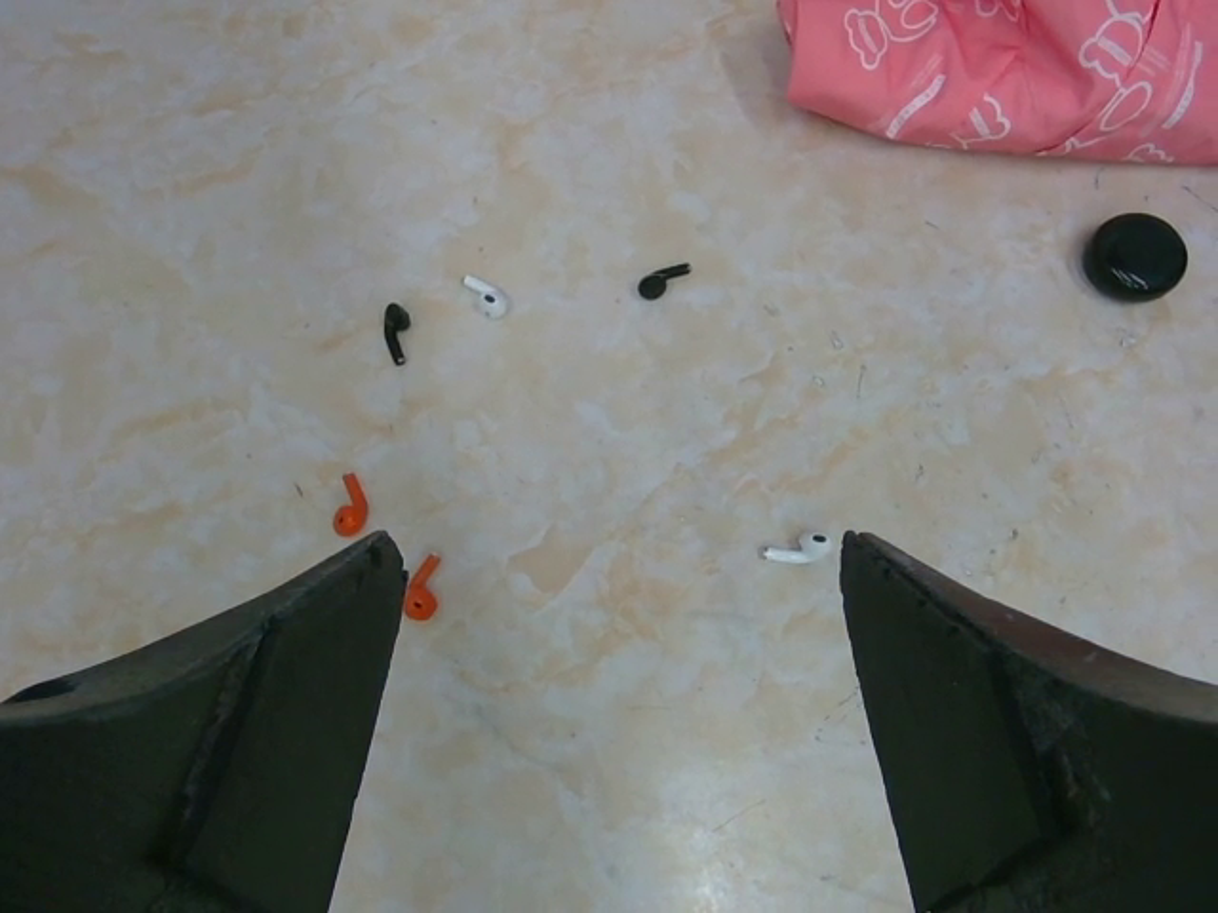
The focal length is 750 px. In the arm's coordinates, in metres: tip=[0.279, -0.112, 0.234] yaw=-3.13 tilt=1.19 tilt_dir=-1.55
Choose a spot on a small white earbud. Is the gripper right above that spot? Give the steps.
Small white earbud: pixel (486, 297)
Where the gripper would land: (644, 642)
Error right in the picture ≈ -0.083 m
Error up in the picture ≈ 0.179 m
Picture right, in the arm's axes = (cos(yaw), sin(yaw)) = (cos(-3.13), sin(-3.13)) = (-1.000, -0.012)
Picture up, in the arm's axes = (-sin(yaw), cos(yaw)) = (0.012, -1.000)
Move = error right * picture right + error up * picture up = -0.083 * (-1.000, -0.012) + 0.179 * (0.012, -1.000) = (0.085, -0.178) m
New position = tip + move = (0.279, -0.112) + (0.085, -0.178) = (0.364, -0.290) m
Distance to move = sqrt(0.085^2 + (-0.178)^2) = 0.197 m
Lined up (within 0.02 m)? 0.197 >= 0.02, so no
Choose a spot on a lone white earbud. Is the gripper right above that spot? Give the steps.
Lone white earbud: pixel (804, 550)
Where the gripper would land: (644, 642)
Error right in the picture ≈ 0.077 m
Error up in the picture ≈ 0.042 m
Picture right, in the arm's axes = (cos(yaw), sin(yaw)) = (cos(-3.13), sin(-3.13)) = (-1.000, -0.012)
Picture up, in the arm's axes = (-sin(yaw), cos(yaw)) = (0.012, -1.000)
Move = error right * picture right + error up * picture up = 0.077 * (-1.000, -0.012) + 0.042 * (0.012, -1.000) = (-0.076, -0.043) m
New position = tip + move = (0.279, -0.112) + (-0.076, -0.043) = (0.203, -0.155) m
Distance to move = sqrt((-0.076)^2 + (-0.043)^2) = 0.087 m
Lined up (within 0.02 m)? 0.087 >= 0.02, so no
